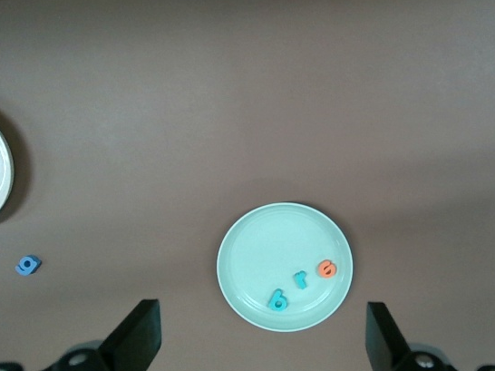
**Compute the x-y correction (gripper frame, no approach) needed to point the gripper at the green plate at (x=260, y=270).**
The gripper should go 3.0 cm left and 11.8 cm down.

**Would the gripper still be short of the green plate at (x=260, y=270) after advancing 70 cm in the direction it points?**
No

